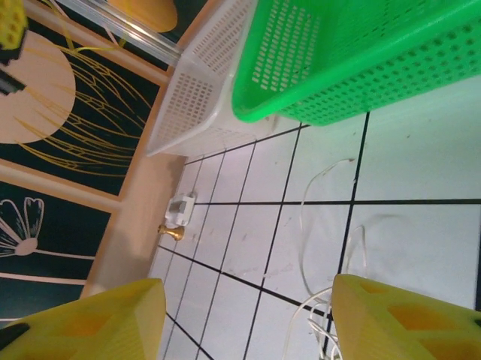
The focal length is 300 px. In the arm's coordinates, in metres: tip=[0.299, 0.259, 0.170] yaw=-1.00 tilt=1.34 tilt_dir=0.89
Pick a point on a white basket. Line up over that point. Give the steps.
White basket: pixel (186, 135)
Going straight down, the gripper lands at: (477, 354)
Offset right in the picture ≈ -0.182 m
Offset up in the picture ≈ 0.282 m
Picture right, in the arm's axes = (cos(yaw), sin(yaw)) = (cos(-1.00), sin(-1.00)) = (0.540, -0.841)
Picture up, in the arm's axes = (-sin(yaw), cos(yaw)) = (0.841, 0.540)
Move = offset right × picture right + offset up × picture up = -0.182 × (0.540, -0.841) + 0.282 × (0.841, 0.540) = (0.139, 0.305) m
Goal = tip + move = (0.299, 0.259) + (0.139, 0.305) = (0.438, 0.564) m
Length of the move = √(0.139² + 0.305²) = 0.335 m
Lined up to begin with (within 0.02 m)? 0.335 ≥ 0.02, so no
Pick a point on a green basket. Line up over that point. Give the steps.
Green basket: pixel (310, 78)
Going straight down, the gripper lands at: (477, 354)
Offset right in the picture ≈ 0.014 m, ignoring height (the point only appears left of the landing spot because of the viewpoint)
Offset up in the picture ≈ 0.162 m
Picture right, in the arm's axes = (cos(yaw), sin(yaw)) = (cos(-1.00), sin(-1.00)) = (0.540, -0.841)
Picture up, in the arm's axes = (-sin(yaw), cos(yaw)) = (0.841, 0.540)
Move = offset right × picture right + offset up × picture up = 0.014 × (0.540, -0.841) + 0.162 × (0.841, 0.540) = (0.144, 0.076) m
Goal = tip + move = (0.299, 0.259) + (0.144, 0.076) = (0.443, 0.335) m
Length of the move = √(0.144² + 0.076²) = 0.163 m
Lined up to begin with (within 0.02 m)? 0.163 ≥ 0.02, so no
